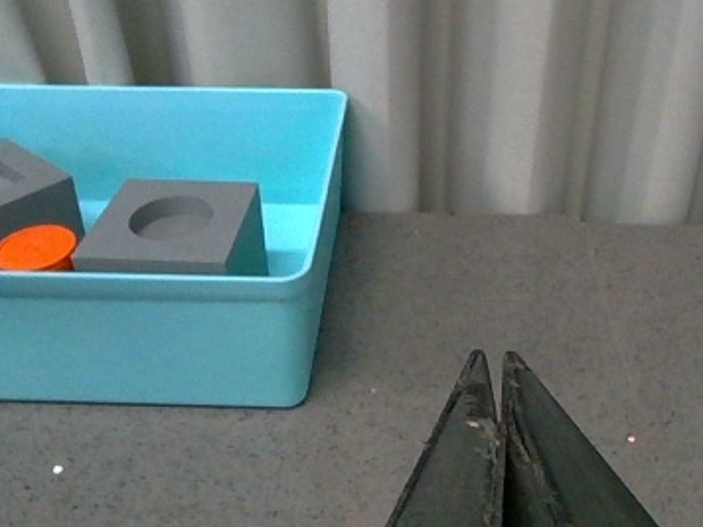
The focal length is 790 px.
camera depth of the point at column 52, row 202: 52.9 centimeters.
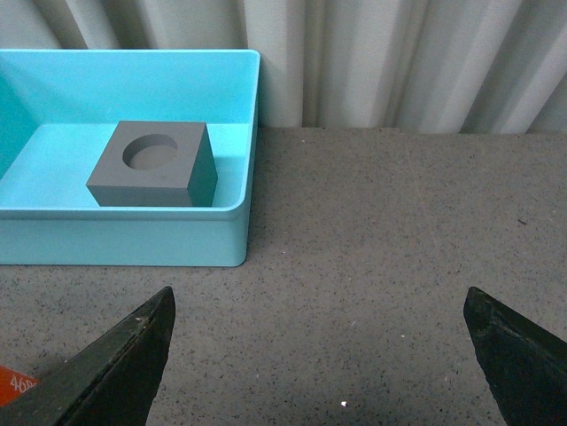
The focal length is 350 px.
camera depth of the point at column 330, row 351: 29.4 centimeters.
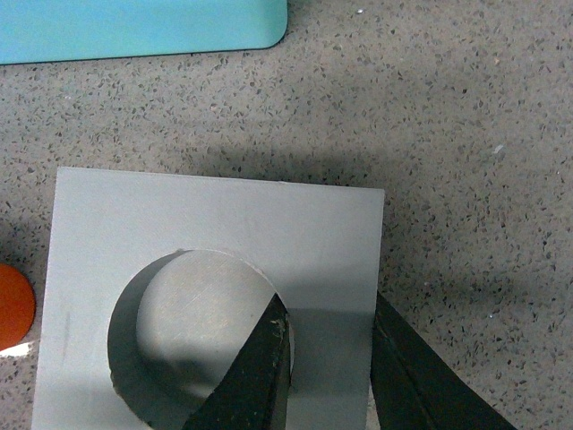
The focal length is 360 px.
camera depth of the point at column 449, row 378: 6.7 centimeters.
